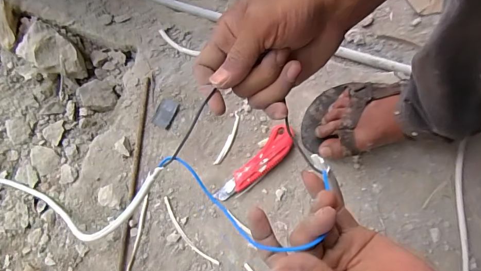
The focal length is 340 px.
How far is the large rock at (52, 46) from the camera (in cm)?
60.2
